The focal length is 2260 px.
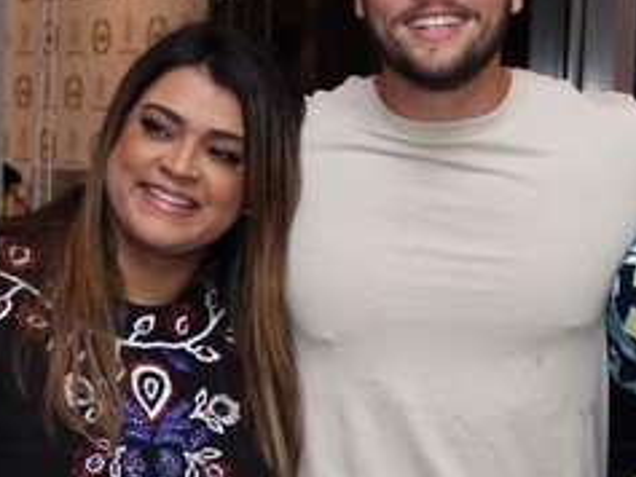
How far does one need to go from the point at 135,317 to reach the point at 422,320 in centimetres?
32

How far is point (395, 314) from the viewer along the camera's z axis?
2.56 metres

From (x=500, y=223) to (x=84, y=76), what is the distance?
239 cm

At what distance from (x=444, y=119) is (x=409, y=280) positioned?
208 millimetres

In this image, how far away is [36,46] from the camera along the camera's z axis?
4839 mm

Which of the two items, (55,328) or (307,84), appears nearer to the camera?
(55,328)

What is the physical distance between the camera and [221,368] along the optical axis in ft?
8.43

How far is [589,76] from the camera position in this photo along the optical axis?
5.49 m

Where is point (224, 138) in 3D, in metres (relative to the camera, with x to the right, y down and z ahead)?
(-0.11, -0.11, 2.57)

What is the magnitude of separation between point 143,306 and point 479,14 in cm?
52

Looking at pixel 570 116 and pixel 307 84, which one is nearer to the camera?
pixel 570 116

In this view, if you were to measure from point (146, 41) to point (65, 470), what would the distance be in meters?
2.69

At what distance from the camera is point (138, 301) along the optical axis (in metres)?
2.57

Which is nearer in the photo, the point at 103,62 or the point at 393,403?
the point at 393,403

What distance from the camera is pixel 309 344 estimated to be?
8.53ft

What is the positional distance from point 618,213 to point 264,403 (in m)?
0.49

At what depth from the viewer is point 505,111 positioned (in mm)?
2674

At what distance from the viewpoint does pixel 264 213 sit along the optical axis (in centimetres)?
259

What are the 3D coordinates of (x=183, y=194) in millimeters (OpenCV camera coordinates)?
(-148, -49, 2522)

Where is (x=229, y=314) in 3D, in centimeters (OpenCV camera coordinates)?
(-10, 9, 262)

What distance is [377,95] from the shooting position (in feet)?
8.87
